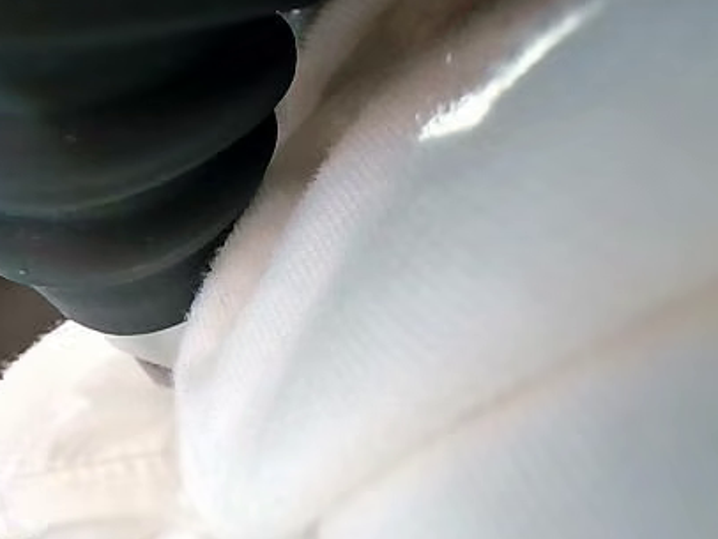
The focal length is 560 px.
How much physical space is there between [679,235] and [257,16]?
0.052 meters

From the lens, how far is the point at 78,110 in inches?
2.47

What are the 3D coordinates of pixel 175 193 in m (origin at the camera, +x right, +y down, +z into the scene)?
(-0.023, -0.010, 0.072)

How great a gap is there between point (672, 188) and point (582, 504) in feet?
0.119

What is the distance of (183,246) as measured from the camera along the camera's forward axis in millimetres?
75

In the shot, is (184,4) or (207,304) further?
(207,304)

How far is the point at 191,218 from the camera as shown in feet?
0.243

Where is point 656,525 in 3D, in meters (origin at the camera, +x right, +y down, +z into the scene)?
(0.032, 0.028, 0.058)

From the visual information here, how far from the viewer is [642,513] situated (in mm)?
59

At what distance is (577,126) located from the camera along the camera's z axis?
0.206ft

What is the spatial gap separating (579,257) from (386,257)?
0.075 ft

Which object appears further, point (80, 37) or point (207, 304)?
point (207, 304)

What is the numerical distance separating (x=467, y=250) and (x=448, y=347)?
0.48 inches

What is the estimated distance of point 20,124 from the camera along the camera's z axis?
2.46 inches

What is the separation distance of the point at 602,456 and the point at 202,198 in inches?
2.27

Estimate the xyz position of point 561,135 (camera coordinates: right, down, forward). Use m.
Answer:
(0.023, -0.015, 0.064)

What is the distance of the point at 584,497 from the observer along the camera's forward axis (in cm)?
6.1

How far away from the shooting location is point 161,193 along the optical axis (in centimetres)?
7.2

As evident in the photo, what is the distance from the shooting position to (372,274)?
0.238ft

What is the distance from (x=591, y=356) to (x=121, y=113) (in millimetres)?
60
